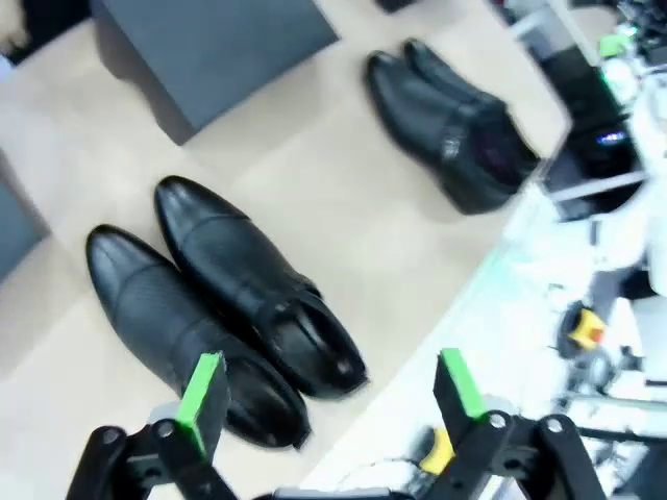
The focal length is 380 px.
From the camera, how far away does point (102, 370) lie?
309mm

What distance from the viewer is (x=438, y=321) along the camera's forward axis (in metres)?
0.481

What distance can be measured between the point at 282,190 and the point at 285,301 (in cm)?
16.2

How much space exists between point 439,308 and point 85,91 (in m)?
0.511

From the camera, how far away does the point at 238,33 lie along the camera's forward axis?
1.078ft

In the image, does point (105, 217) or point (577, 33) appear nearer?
point (105, 217)

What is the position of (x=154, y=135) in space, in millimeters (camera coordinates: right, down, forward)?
(-190, -128, 360)

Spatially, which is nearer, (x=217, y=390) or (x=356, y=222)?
(x=217, y=390)

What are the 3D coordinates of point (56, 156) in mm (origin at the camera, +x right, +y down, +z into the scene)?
(-289, -103, 311)

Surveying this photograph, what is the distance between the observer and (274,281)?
12.13 inches

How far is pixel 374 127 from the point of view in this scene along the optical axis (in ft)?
1.559

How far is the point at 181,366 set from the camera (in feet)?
0.884

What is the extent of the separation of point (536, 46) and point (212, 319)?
1.993 meters

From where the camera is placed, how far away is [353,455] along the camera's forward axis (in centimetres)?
55.3

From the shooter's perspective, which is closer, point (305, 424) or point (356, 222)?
point (305, 424)

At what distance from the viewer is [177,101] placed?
306mm

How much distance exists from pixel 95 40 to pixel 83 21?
0.139 ft

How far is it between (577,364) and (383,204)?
0.754 meters

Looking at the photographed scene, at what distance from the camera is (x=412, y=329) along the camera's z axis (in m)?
0.462

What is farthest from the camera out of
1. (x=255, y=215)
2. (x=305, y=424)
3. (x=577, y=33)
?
(x=577, y=33)

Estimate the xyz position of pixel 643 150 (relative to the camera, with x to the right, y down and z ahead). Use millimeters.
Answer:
(1318, -447, 1168)

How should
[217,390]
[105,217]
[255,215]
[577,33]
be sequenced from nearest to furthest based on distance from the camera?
[217,390], [105,217], [255,215], [577,33]

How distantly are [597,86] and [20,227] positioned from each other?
5.887ft
